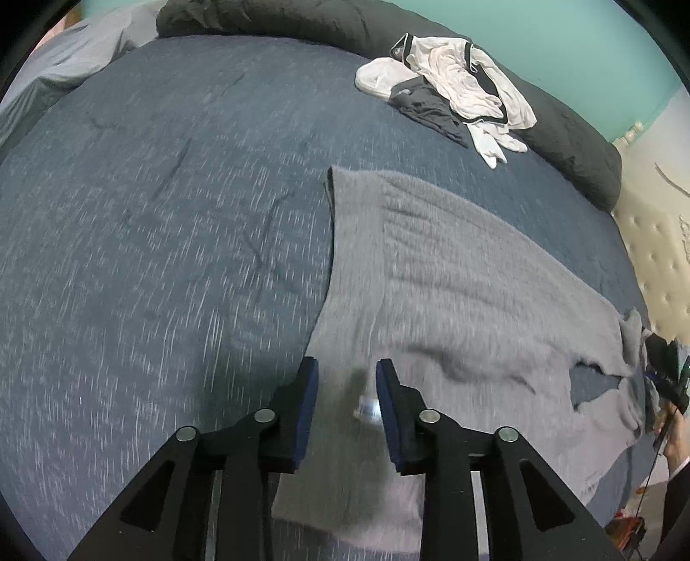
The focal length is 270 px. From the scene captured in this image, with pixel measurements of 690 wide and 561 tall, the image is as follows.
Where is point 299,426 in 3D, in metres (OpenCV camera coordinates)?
(-0.016, 0.043, 0.077)

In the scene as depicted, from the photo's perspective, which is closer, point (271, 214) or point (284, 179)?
point (271, 214)

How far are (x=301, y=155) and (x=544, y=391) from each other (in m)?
0.362

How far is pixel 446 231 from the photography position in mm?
250

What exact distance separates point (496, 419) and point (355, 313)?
152 mm

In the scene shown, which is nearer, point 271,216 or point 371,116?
point 271,216

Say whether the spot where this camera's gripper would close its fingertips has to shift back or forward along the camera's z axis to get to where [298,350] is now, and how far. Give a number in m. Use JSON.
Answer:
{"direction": "forward", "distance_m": 0.041}

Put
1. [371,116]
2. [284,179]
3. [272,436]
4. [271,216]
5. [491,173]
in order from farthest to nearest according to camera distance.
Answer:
[491,173] → [371,116] → [284,179] → [271,216] → [272,436]

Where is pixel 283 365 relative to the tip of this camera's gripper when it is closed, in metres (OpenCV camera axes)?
(-0.041, 0.013, 0.033)

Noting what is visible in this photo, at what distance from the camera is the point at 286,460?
6.4cm

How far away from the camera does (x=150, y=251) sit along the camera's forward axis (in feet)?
0.520

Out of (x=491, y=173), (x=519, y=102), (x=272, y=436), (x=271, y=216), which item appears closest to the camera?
(x=272, y=436)

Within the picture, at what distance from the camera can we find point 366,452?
5.99 inches

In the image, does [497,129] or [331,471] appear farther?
[497,129]

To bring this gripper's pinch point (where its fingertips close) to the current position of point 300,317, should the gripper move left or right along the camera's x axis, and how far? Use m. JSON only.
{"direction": "left", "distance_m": 0.032}

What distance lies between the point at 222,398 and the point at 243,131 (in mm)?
273

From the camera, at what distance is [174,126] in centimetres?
21.8

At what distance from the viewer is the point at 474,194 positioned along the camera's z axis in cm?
34.0

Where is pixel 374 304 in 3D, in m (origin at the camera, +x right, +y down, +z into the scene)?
(0.020, 0.008, 0.189)

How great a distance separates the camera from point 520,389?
197mm

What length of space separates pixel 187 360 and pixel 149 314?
0.142 feet

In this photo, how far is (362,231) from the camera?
21.4cm

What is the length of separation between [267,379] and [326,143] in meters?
0.261

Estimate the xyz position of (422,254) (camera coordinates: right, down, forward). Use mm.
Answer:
(66, -33, 223)

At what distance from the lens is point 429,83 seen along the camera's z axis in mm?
453

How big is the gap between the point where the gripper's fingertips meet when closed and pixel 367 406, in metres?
0.051

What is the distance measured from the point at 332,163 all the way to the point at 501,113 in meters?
0.602
